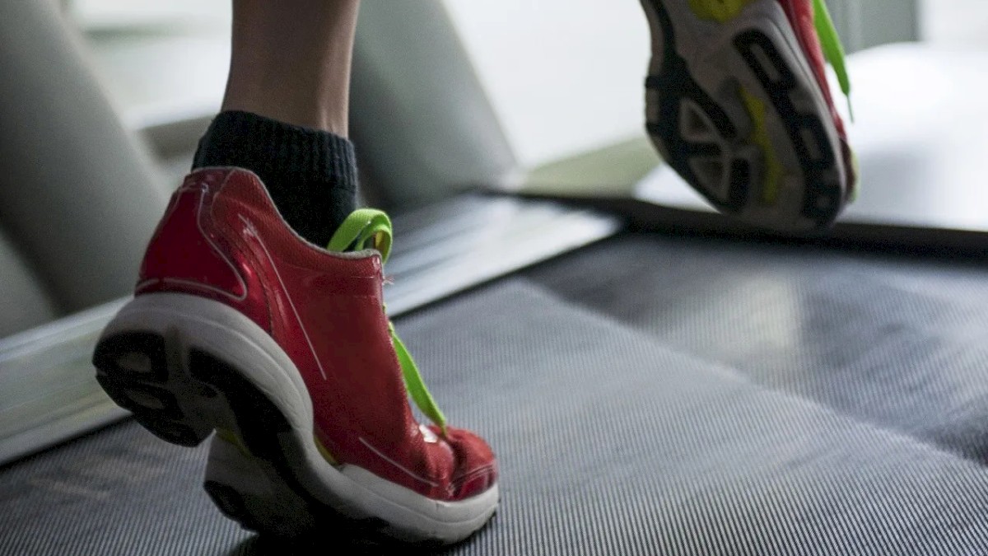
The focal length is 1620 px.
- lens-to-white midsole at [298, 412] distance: 828 mm.
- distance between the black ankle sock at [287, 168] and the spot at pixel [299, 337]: 90 mm.
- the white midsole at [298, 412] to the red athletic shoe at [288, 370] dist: 22 mm.
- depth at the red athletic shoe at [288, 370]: 827 mm.
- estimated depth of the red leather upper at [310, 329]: 854 mm.
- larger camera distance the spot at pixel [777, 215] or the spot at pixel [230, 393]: The spot at pixel [777, 215].
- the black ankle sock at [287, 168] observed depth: 861 mm.
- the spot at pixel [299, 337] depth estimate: 848 mm.
